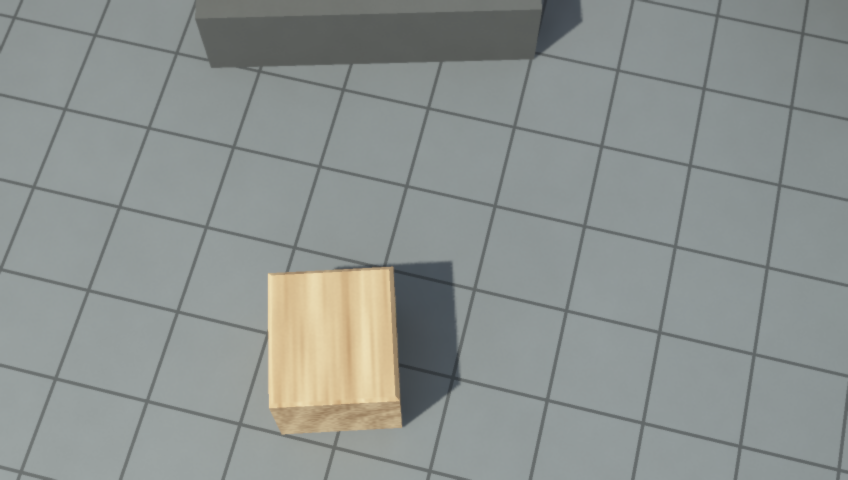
What is the depth value of the block at column 333, row 350?
=> About 0.309 meters from the camera.
What is the depth value of pixel column 507, row 37?
=> About 0.365 meters from the camera.
What is the depth value of pixel column 359, row 410?
=> About 0.312 meters from the camera.
What is the depth value of pixel column 407, row 291?
=> About 0.349 meters from the camera.
What is the depth value of pixel column 501, row 332?
=> About 0.344 meters from the camera.
